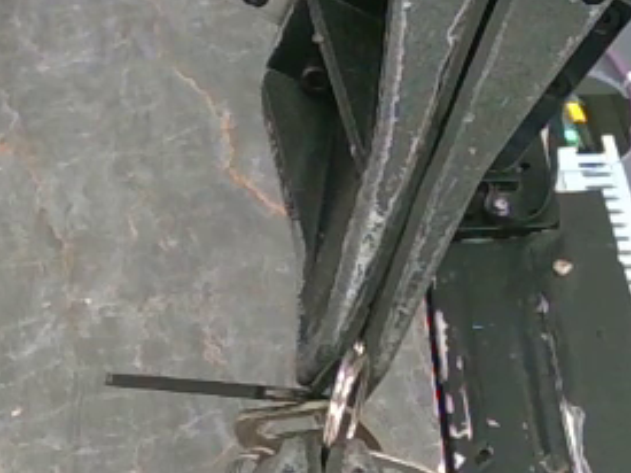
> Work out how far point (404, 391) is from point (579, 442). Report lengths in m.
about 0.094m
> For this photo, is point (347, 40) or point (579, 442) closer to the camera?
point (347, 40)
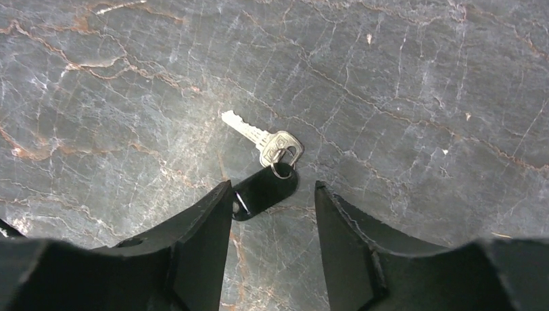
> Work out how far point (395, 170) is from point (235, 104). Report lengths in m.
about 0.103m
